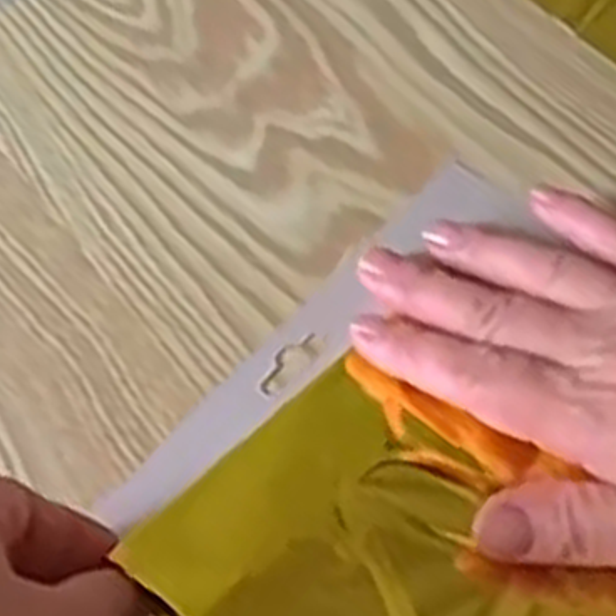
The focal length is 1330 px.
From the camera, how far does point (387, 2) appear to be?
19.92 inches

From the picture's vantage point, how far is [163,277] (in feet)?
1.414

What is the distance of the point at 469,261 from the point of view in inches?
16.39

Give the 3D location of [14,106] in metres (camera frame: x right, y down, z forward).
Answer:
(-0.107, -0.074, 0.479)

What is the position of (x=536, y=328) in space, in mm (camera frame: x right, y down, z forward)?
(66, 6, 385)

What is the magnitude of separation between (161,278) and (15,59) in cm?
12.2

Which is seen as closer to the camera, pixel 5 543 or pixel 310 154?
pixel 5 543

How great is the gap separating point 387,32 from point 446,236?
0.359ft

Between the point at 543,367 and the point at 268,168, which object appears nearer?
the point at 543,367

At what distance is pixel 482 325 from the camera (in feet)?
1.291

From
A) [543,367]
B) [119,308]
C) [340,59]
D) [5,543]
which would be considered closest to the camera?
[5,543]

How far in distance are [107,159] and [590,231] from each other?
0.168m

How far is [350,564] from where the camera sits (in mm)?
353

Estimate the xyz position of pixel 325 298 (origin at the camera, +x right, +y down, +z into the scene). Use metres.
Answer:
(0.006, -0.003, 0.424)

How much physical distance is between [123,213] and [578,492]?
0.182 m

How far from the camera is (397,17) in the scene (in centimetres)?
50.1

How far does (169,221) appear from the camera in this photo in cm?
44.5

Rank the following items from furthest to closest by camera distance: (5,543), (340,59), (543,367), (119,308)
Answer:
1. (340,59)
2. (119,308)
3. (543,367)
4. (5,543)

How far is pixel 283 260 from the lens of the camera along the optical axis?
43.3 centimetres

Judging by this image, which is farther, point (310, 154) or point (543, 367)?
point (310, 154)

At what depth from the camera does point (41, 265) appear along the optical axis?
436 millimetres

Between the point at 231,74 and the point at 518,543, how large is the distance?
21.2 cm

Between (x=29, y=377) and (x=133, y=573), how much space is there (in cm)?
8.3
